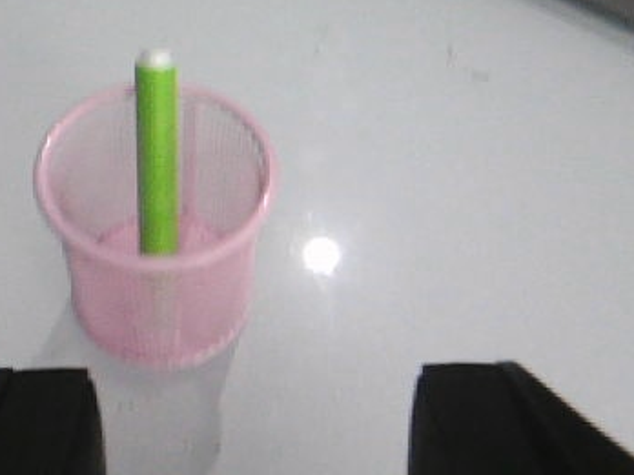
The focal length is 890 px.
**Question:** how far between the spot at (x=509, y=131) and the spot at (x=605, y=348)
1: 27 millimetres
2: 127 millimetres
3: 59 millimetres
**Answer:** 2

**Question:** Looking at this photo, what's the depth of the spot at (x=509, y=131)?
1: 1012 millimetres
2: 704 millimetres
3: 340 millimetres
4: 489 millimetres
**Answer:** 4

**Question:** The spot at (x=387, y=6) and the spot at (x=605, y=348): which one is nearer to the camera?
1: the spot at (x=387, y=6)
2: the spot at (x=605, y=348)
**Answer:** 2

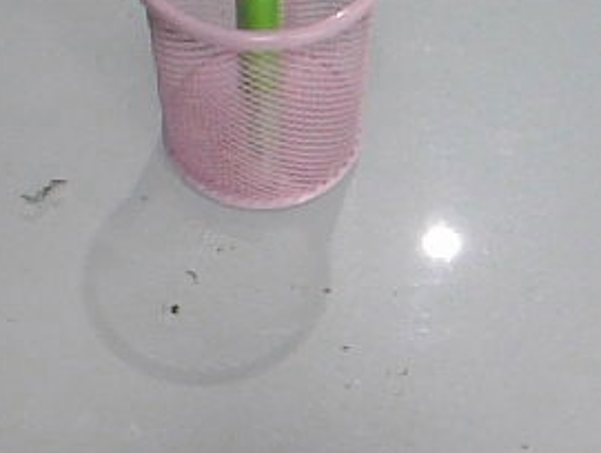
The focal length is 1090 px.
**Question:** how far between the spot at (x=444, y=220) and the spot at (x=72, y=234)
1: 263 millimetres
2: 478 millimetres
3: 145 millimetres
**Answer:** 3

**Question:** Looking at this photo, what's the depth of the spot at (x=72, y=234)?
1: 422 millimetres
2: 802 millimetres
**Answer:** 1

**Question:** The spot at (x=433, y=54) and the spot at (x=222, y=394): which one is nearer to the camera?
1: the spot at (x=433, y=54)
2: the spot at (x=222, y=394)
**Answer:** 2

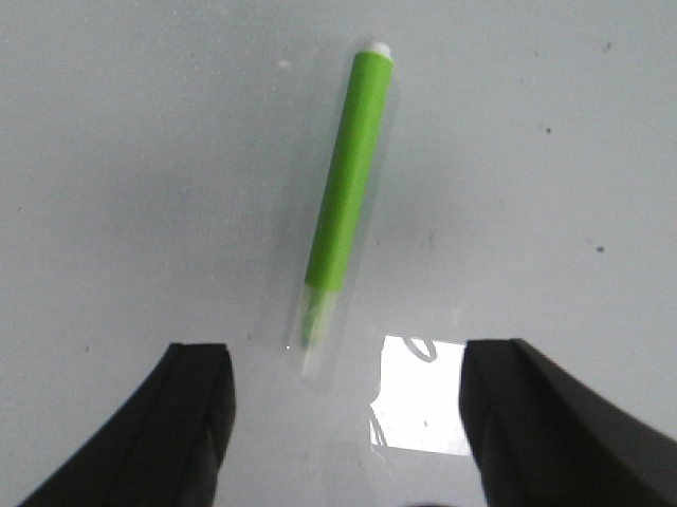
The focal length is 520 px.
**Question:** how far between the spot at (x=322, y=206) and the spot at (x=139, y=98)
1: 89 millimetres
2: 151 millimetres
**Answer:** 1

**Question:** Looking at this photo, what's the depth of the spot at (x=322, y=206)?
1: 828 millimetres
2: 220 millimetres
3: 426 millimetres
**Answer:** 2

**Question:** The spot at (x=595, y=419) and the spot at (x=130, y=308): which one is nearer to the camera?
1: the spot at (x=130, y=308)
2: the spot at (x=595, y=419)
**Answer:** 2

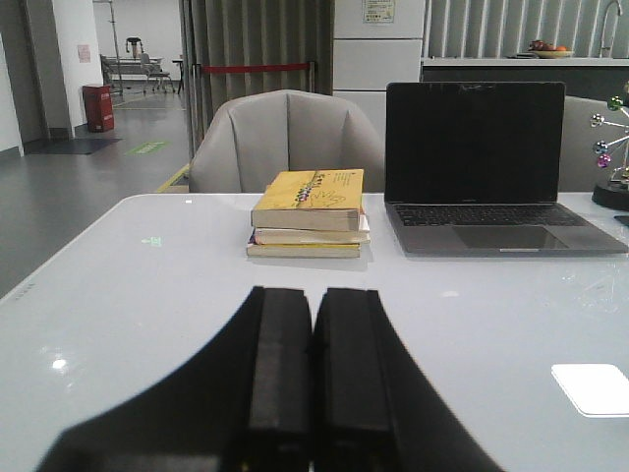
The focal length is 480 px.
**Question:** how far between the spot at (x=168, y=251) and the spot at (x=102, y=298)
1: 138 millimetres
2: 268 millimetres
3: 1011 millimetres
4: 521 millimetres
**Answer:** 1

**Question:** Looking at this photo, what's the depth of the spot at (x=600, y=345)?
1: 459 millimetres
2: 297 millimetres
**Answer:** 1

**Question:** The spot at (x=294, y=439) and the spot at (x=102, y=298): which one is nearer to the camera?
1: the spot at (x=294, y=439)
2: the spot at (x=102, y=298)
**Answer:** 1

